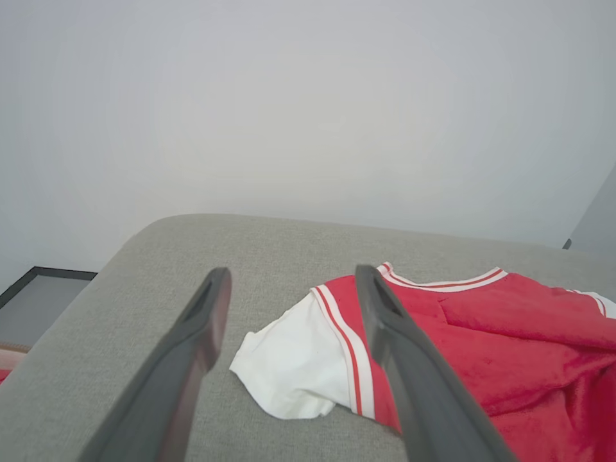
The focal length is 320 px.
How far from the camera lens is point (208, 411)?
9.54 inches

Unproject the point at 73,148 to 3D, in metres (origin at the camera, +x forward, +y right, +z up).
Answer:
(0.630, -0.494, 0.173)

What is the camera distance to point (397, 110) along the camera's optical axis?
58.8 centimetres

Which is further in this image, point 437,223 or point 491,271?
point 437,223

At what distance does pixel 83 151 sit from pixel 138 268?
431 millimetres

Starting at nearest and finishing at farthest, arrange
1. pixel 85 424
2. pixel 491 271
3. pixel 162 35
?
pixel 85 424
pixel 491 271
pixel 162 35

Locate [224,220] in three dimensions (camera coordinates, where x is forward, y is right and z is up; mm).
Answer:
(450, -120, 15)

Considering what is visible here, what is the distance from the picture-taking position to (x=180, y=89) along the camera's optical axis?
0.56 metres

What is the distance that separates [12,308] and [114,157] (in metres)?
0.49

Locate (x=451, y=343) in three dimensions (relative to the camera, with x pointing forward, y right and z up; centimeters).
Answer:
(26.6, 11.9, -9.4)

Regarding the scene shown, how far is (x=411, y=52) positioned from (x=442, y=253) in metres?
0.35

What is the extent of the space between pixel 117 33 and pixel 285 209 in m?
0.45

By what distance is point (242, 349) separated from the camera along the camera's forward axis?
0.28 meters

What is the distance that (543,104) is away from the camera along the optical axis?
581 mm

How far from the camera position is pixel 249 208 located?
0.71 metres

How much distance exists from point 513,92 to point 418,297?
483mm

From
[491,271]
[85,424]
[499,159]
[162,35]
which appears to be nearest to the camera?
[85,424]

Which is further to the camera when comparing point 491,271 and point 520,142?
point 520,142

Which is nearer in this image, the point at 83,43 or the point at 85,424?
the point at 85,424

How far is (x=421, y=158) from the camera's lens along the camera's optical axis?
645 mm

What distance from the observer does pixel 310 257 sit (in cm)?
38.5

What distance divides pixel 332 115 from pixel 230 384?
493mm

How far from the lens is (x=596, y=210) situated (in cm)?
71.5
